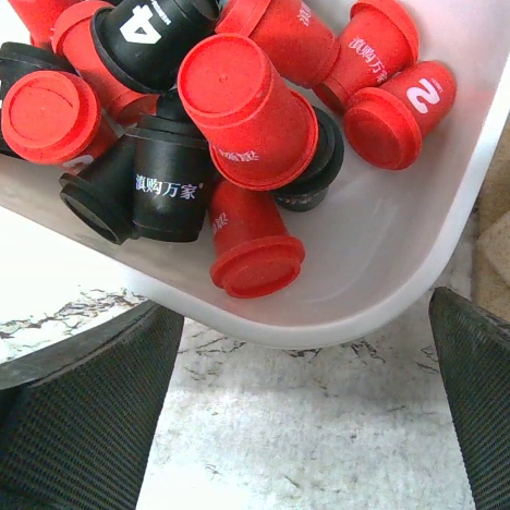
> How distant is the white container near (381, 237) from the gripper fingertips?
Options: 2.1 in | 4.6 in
2.1 in
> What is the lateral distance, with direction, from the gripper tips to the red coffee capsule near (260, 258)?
Left 0.5 in
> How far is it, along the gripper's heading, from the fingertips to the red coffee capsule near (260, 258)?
0.5 in
